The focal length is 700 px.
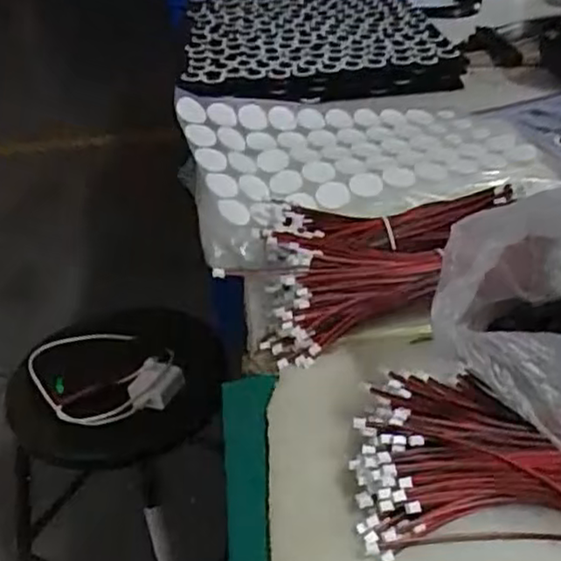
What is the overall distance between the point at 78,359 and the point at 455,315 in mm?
783

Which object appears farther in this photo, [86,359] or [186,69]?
[86,359]

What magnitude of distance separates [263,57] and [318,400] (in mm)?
596

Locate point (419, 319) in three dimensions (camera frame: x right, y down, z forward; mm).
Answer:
(96, 27, 484)

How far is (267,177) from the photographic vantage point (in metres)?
0.61

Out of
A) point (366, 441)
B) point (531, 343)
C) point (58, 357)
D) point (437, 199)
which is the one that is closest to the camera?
point (531, 343)

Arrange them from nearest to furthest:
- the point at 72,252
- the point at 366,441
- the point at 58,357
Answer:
the point at 366,441 < the point at 58,357 < the point at 72,252

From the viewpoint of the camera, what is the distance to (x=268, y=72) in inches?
33.85

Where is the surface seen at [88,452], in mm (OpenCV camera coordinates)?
(-245, 219, 890)

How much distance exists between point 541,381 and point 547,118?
557mm

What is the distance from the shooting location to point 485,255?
38.4cm

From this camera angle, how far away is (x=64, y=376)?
1001 millimetres

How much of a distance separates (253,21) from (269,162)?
49.2 centimetres

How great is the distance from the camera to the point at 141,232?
5.453 feet

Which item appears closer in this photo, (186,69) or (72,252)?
(186,69)

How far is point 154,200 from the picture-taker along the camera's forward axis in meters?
1.71

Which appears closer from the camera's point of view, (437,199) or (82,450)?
(437,199)

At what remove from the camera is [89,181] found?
66.28 inches

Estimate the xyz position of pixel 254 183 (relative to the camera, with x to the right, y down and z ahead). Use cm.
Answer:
(-2.2, -8.2, 59.4)

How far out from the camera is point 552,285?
0.44 m

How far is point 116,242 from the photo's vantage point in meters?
1.68

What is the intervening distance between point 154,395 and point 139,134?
2.436 ft

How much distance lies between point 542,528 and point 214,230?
33.2cm
